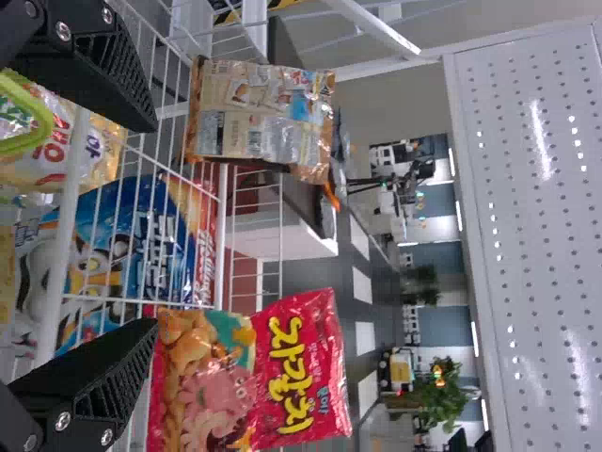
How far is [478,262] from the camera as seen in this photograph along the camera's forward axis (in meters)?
0.437

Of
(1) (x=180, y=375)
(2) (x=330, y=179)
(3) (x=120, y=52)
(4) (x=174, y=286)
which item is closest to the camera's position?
(3) (x=120, y=52)

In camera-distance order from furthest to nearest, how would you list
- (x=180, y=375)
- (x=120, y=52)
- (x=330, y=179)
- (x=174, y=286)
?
(x=330, y=179) → (x=174, y=286) → (x=180, y=375) → (x=120, y=52)

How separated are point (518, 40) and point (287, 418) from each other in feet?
1.824

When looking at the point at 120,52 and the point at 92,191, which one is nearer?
the point at 120,52

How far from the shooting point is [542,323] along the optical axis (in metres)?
0.404

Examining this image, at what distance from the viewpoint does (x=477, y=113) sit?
1.591 feet

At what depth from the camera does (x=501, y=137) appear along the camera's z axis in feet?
1.531

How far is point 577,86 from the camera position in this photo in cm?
45.2

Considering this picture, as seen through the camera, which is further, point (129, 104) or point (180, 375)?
point (180, 375)

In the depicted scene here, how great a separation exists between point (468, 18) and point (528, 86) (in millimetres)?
1616

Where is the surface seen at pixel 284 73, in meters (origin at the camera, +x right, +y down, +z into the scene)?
(-0.029, -0.210, 0.517)

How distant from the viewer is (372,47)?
1.895 metres

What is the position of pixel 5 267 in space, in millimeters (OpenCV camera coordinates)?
(-396, 58, 484)

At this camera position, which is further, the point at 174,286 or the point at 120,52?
the point at 174,286

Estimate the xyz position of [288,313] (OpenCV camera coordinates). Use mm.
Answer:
(-20, 108, 446)

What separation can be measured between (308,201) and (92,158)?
3.511 ft

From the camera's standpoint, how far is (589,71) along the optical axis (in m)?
0.452

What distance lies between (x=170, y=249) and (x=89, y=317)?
133 mm

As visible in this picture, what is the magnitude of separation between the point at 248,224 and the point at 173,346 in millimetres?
1689

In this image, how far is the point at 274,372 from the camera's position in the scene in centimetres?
41.2

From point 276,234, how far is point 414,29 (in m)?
1.275

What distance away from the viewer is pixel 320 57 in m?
2.000
